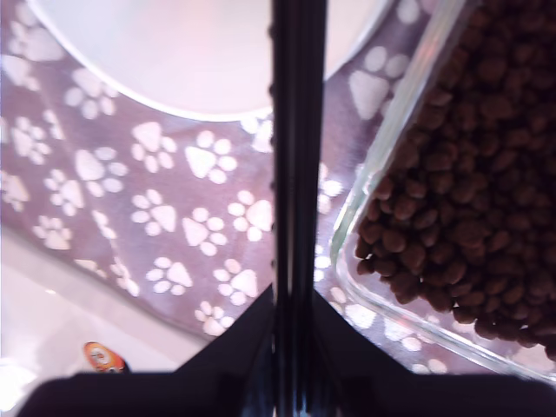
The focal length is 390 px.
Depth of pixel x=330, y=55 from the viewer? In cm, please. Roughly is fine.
Roughly 14 centimetres.
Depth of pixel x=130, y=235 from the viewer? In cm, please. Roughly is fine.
Roughly 28 centimetres.
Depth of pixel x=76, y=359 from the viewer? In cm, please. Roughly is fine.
Roughly 34 centimetres.
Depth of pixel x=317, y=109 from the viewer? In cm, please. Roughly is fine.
Roughly 7 centimetres.
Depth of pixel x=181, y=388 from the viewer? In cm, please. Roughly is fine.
Roughly 5 centimetres.
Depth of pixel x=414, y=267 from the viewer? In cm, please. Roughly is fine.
Roughly 16 centimetres.
